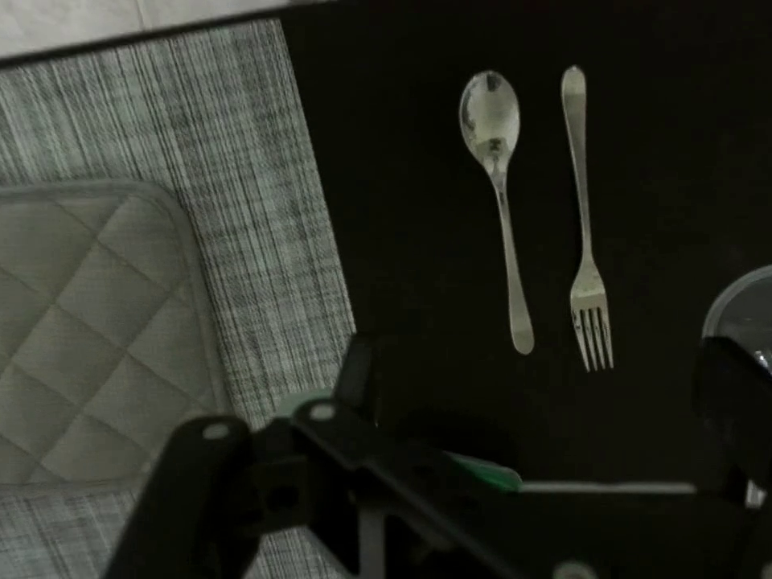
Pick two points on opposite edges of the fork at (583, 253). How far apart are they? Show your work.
Physical size ≈ 18.4 cm
Endpoints: (565, 71), (595, 369)
Size in the image = √((595 - 565)² + (369 - 71)²) = 300 px
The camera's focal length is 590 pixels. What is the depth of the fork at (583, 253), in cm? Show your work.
Distance from the camera = focal length · physical size / size in the image = 590 · 18.4 / 300 = 36.2 cm
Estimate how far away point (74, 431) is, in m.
0.392
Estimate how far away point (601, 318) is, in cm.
37.3
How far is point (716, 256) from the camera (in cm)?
36.0
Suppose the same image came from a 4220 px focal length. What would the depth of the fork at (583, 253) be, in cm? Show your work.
Distance from the camera = focal length · physical size / size in the image = 4220 · 18.4 / 300 = 258.8 cm
